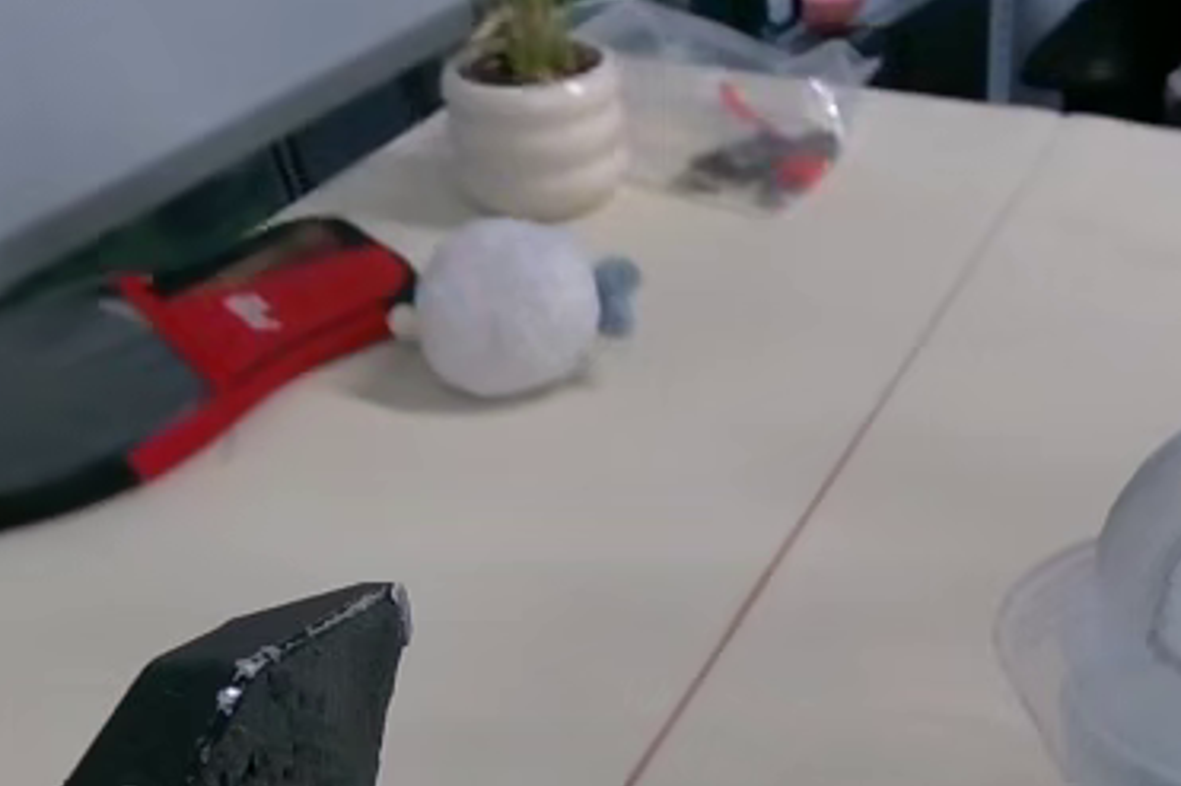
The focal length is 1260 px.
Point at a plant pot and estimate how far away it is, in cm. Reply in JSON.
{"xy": [539, 147], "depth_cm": 66.4}
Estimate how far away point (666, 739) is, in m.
0.40
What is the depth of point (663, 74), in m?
0.75
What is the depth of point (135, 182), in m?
0.84
